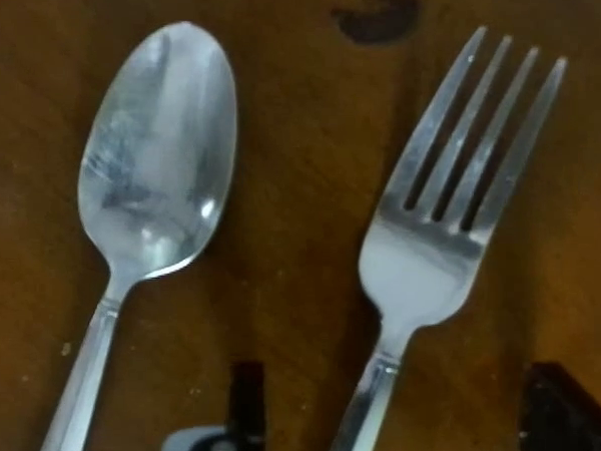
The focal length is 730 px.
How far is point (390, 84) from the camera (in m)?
0.172
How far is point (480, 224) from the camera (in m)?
0.171
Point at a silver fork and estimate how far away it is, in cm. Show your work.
Location: (417, 265)
Edge pixels: (361, 247), (468, 294)
Size in pixels = sqrt((468 - 361)^2 + (294 - 247)^2) = 117 px
True size ≈ 2.7 cm
Depth = focal length * true size / size in pixels = 730 * 2.7 / 117 = 16.8 cm
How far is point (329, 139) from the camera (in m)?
0.172
